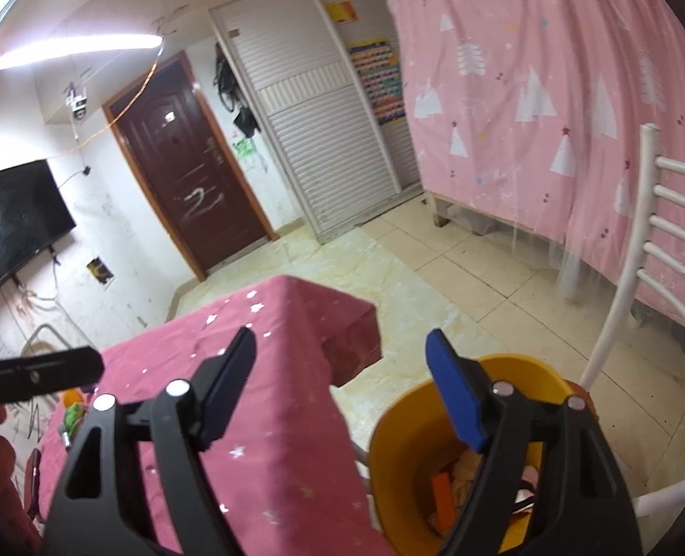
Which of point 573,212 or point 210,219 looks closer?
point 573,212

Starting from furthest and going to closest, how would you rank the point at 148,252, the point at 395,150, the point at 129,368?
the point at 148,252 > the point at 395,150 > the point at 129,368

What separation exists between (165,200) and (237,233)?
0.784 m

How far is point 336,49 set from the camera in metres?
1.456

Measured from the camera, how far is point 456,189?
1285mm

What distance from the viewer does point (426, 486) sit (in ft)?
1.070

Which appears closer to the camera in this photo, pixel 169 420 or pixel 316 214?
pixel 169 420

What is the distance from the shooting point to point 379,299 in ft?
4.542

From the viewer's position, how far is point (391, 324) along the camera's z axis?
122.1 centimetres

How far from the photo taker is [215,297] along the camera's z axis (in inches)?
83.67

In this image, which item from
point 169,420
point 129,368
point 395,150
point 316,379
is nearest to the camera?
point 169,420

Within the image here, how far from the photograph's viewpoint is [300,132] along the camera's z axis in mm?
1673

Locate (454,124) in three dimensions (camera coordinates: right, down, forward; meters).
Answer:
(0.524, -0.709, 1.076)

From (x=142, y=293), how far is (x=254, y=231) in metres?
1.197

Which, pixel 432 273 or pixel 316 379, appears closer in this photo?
pixel 316 379

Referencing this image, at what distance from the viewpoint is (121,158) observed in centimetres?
171.2

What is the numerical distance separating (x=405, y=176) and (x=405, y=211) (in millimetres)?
327

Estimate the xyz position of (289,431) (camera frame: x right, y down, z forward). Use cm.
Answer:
(-3.7, 11.0, 17.5)

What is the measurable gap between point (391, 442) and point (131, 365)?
1.205ft

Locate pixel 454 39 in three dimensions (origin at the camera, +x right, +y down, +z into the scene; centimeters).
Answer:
(48.7, -101.6, 78.7)

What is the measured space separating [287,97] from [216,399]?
193.2cm

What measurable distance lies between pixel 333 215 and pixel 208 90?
156.4 cm

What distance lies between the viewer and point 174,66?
1.549 m
